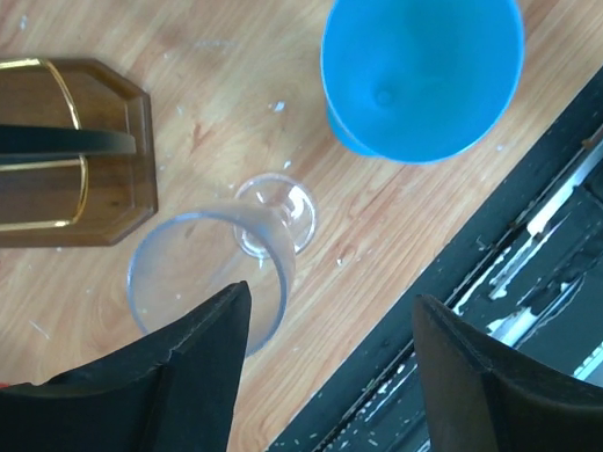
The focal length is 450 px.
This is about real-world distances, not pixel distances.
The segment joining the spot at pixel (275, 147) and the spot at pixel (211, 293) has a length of 126 mm.
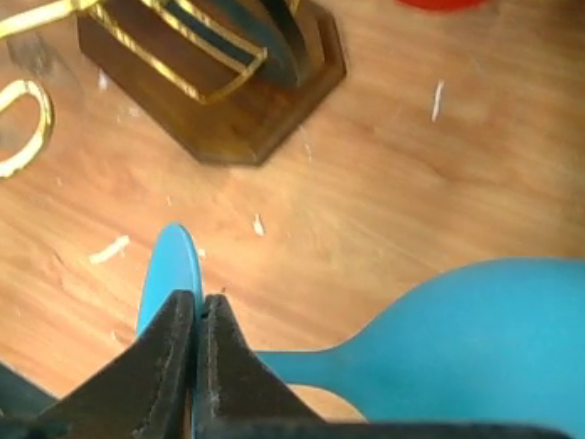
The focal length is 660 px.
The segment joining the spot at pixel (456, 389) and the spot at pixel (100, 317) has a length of 349 mm.
